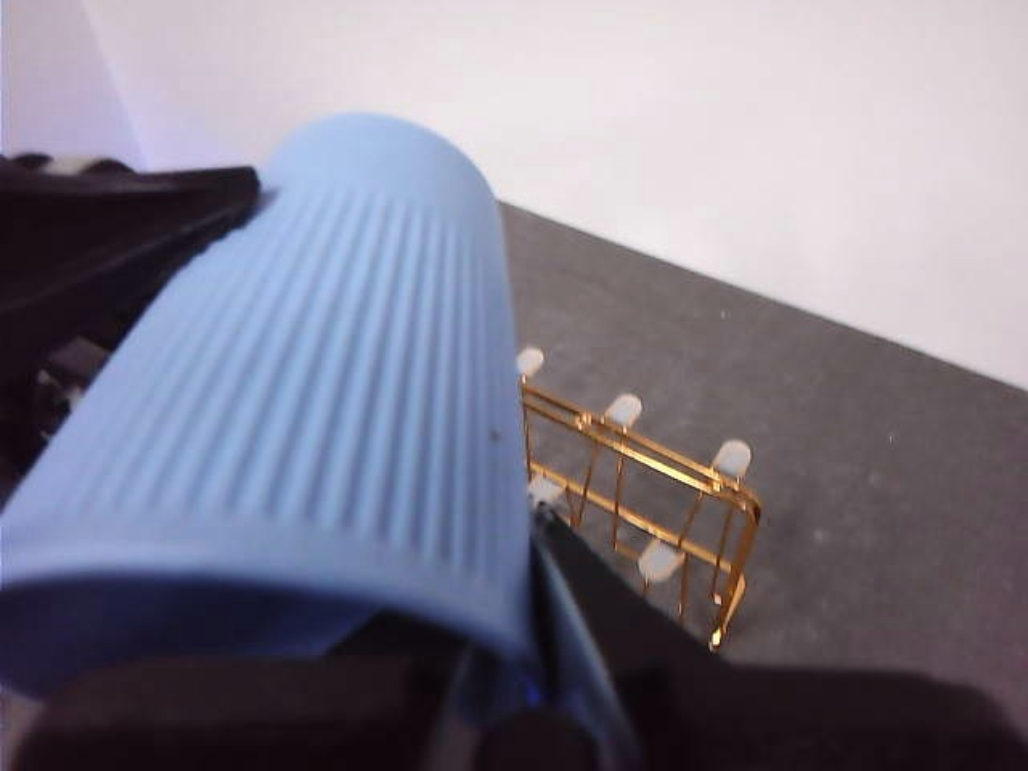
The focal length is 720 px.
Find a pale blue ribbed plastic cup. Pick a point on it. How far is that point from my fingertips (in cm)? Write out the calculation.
Where the fingertips would meet: pixel (532, 556), depth ≈ 12.3 cm
Pale blue ribbed plastic cup: pixel (339, 400), depth ≈ 10.0 cm
Forward = object depth − fingertip depth = 10.0 − 12.3 = -2.3 cm
Right of the fingertips ≈ -2.7 cm
Down from the fingertips ≈ -2.7 cm
Distance = √(forward² + right² + down²) = √((-2.3)² + (-2.7)² + (-2.7)²) = 4.5 cm
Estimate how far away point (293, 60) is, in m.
0.996
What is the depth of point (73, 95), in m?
1.179
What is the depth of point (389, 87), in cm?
93.7
